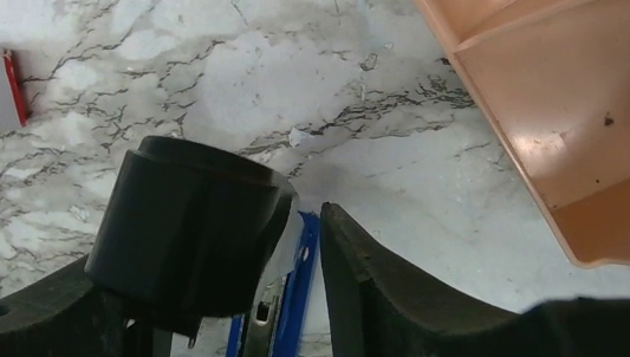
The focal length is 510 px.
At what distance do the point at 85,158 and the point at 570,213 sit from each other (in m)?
0.212

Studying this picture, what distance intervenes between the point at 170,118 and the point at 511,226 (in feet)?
0.497

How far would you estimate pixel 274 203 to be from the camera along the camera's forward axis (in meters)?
0.084

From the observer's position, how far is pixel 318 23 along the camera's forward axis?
19.9cm

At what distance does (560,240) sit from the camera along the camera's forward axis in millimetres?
171

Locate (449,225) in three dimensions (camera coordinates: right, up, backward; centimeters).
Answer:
(5.6, -1.9, -22.2)

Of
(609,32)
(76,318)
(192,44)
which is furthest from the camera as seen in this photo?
(192,44)

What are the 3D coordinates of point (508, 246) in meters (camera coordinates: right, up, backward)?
(0.079, -0.028, -0.221)

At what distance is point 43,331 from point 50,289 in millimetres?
25

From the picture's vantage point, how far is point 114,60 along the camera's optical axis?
21.9 centimetres

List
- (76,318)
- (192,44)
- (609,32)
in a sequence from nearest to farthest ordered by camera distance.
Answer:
(76,318)
(609,32)
(192,44)

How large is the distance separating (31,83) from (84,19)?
4.5 centimetres

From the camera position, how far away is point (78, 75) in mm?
225

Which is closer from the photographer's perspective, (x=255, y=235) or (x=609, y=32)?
(x=255, y=235)

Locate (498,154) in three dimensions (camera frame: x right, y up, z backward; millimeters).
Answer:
(71, 10, -207)

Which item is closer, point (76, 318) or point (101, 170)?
point (76, 318)

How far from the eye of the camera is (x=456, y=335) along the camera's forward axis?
0.146ft

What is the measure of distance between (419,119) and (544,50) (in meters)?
0.050

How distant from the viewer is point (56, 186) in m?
0.250

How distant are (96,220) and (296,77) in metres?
0.129

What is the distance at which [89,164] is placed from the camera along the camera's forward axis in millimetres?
242

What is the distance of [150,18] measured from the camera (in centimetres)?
20.9

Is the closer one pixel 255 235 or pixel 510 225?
pixel 255 235
